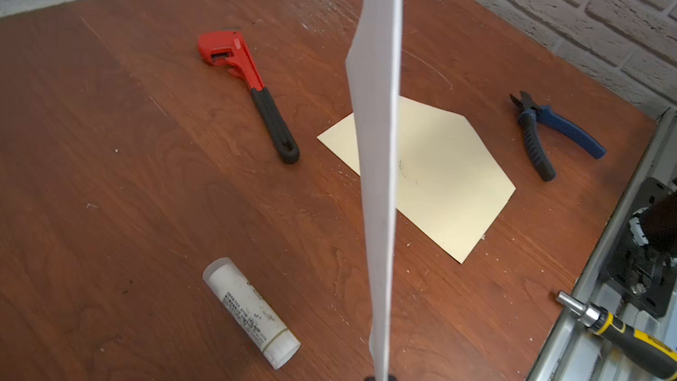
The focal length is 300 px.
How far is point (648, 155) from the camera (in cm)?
47.1
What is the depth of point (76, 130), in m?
0.322
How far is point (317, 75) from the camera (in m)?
0.427
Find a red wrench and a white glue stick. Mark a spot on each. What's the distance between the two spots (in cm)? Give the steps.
Red wrench: pixel (223, 47), depth ≈ 38.9 cm
White glue stick: pixel (225, 279), depth ≈ 25.1 cm
Offset in the image plane ≈ 26.3 cm
Depth offset = 38.9 − 25.1 = 13.8 cm
Straight-line distance = √(offset in the image plane² + depth offset²) = √(26.3² + 13.8²) = 29.7 cm
